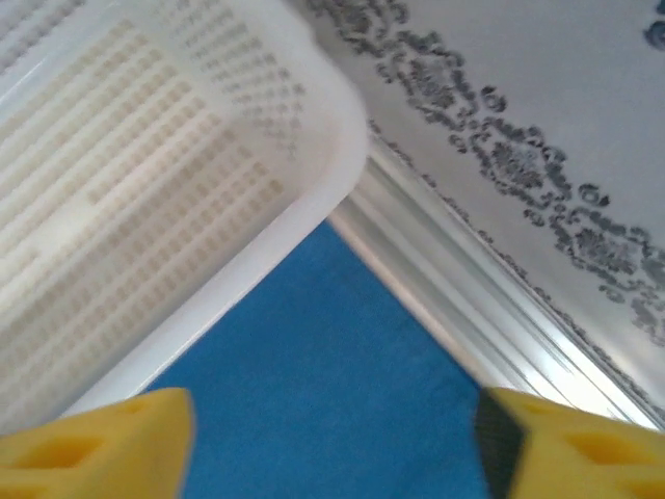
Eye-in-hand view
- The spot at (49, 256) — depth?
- approximately 10.9 inches
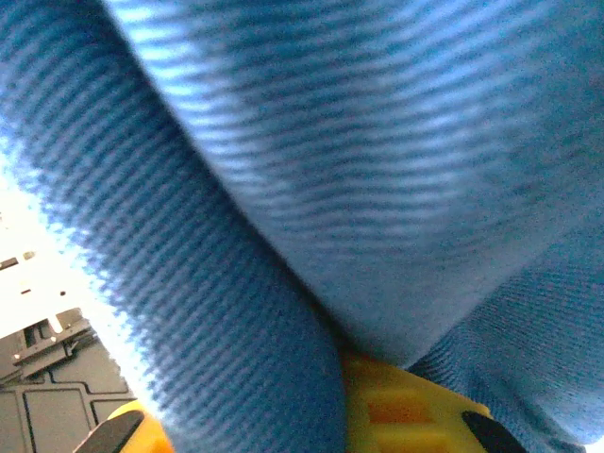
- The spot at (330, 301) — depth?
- approximately 2.6 inches
